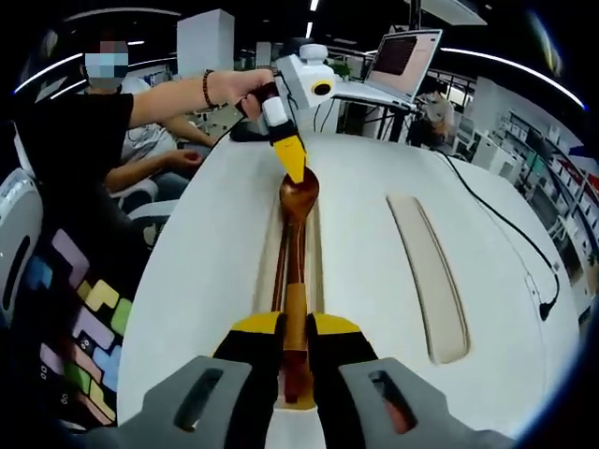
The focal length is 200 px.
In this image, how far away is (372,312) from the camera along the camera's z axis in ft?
0.484

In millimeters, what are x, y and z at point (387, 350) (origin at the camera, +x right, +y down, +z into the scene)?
(72, 101, 123)

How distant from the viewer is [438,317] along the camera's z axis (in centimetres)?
13.9

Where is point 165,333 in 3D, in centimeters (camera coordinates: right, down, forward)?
(-11.0, 9.1, 11.8)

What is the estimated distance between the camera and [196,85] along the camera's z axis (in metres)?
0.221

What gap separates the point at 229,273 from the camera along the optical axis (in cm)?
16.7

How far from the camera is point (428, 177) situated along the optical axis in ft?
1.097

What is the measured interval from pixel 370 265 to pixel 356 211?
0.258 ft

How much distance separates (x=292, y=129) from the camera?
0.195 meters

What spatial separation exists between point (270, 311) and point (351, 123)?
232.7 centimetres

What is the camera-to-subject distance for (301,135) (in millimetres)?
417

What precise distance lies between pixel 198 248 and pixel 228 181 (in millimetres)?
121

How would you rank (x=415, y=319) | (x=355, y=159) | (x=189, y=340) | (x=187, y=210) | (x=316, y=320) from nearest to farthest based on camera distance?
1. (x=316, y=320)
2. (x=189, y=340)
3. (x=415, y=319)
4. (x=187, y=210)
5. (x=355, y=159)

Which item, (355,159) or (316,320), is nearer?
(316,320)

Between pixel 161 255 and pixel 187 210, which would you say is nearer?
pixel 161 255

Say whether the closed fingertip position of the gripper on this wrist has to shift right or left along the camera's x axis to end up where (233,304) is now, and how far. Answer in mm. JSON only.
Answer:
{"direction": "left", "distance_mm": 64}

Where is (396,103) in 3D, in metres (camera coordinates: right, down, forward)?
(0.221, -0.271, 0.340)

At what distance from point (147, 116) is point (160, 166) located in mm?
279

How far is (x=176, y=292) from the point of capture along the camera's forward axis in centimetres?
14.6

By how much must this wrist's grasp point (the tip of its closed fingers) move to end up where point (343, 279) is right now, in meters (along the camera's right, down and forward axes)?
(0.031, -0.006, 0.043)

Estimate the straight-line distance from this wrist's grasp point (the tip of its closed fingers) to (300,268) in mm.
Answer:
36

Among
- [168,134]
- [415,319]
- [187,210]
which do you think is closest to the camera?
[415,319]

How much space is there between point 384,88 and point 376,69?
0.134 meters

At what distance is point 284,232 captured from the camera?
0.668ft

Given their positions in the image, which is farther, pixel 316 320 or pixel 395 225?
pixel 395 225

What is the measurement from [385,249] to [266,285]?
5.11 inches

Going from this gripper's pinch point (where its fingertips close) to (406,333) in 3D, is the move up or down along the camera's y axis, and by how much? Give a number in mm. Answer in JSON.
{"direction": "down", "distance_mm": 39}
